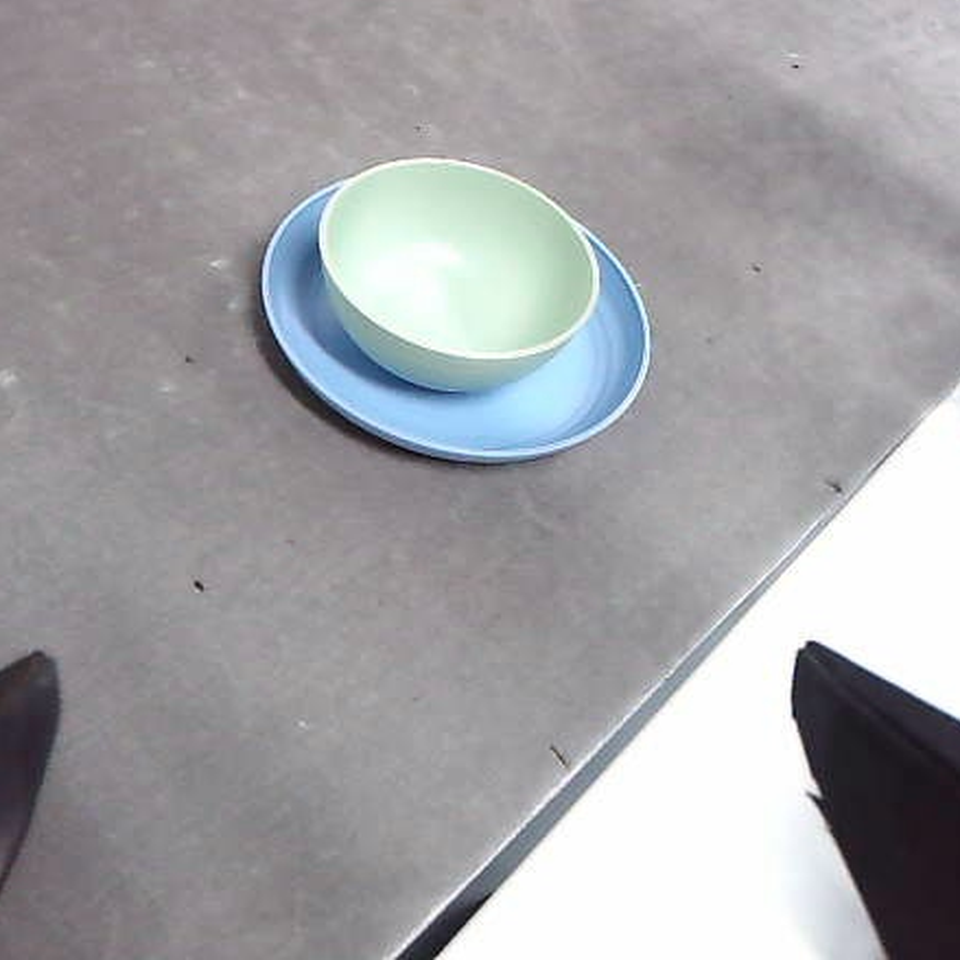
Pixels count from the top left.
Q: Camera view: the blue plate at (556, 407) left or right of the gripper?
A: right
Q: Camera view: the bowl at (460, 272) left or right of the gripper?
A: right
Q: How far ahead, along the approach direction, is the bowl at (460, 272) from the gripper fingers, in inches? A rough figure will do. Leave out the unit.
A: 17
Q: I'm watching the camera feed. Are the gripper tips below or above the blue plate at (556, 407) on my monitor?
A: below
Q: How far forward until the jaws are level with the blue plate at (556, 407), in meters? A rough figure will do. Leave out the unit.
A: 0.36
